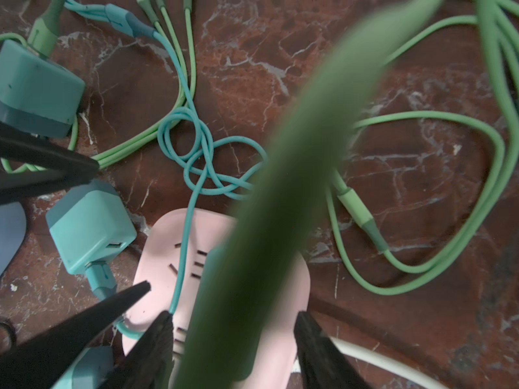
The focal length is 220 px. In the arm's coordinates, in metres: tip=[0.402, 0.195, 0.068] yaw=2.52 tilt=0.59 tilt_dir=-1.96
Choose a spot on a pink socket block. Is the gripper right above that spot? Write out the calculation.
Pink socket block: pixel (211, 226)
Going straight down, the gripper lands at: (241, 282)
Gap right in the image ≈ -0.013 m
Gap up in the image ≈ 0.037 m
Image right, in the arm's axes = (cos(yaw), sin(yaw)) = (cos(2.52), sin(2.52)) = (-0.813, 0.582)
Image up, in the arm's axes = (-sin(yaw), cos(yaw)) = (-0.582, -0.813)
Move = gap right · image right + gap up · image up = -0.013 · (-0.813, 0.582) + 0.037 · (-0.582, -0.813) = (-0.011, -0.038) m
New position = tip + move = (0.402, 0.195) + (-0.011, -0.038) = (0.391, 0.157) m
Length of the move = √((-0.011)² + (-0.038)²) = 0.040 m
Lined up (within 0.02 m)? 0.040 ≥ 0.02, so no
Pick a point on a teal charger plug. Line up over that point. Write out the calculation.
Teal charger plug: pixel (88, 220)
Going straight down, the gripper lands at: (241, 282)
Gap right in the image ≈ -0.092 m
Gap up in the image ≈ 0.040 m
Image right, in the arm's axes = (cos(yaw), sin(yaw)) = (cos(2.52), sin(2.52)) = (-0.813, 0.582)
Image up, in the arm's axes = (-sin(yaw), cos(yaw)) = (-0.582, -0.813)
Move = gap right · image right + gap up · image up = -0.092 · (-0.813, 0.582) + 0.040 · (-0.582, -0.813) = (0.052, -0.086) m
New position = tip + move = (0.402, 0.195) + (0.052, -0.086) = (0.454, 0.109) m
Length of the move = √(0.052² + (-0.086)²) = 0.100 m
Already lined up (within 0.02 m)? 0.100 ≥ 0.02, so no
